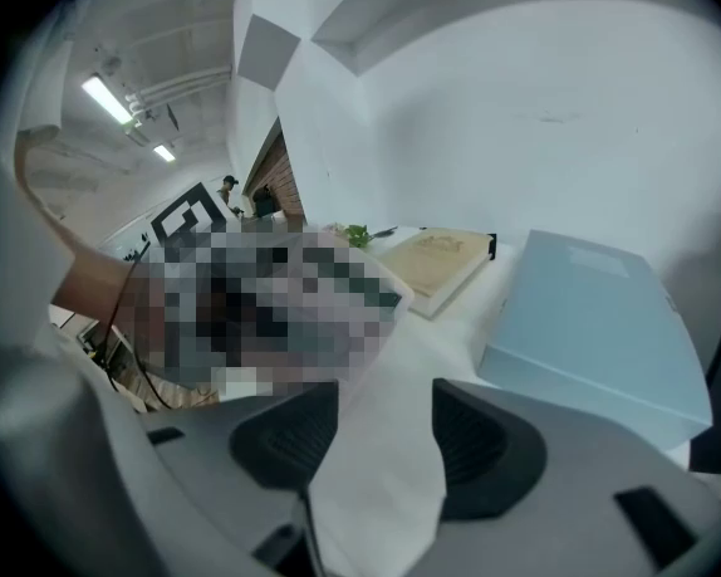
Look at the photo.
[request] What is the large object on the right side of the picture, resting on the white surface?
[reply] A light blue box
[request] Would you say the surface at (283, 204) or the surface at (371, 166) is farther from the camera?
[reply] the surface at (283, 204)
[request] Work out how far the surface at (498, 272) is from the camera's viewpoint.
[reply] ~286 mm
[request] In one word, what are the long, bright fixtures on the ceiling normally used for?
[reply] Lighting
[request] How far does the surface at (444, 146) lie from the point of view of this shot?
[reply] ~405 mm
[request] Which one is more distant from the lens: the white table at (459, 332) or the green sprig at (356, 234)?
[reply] the green sprig
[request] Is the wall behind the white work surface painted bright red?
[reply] No, it is white.
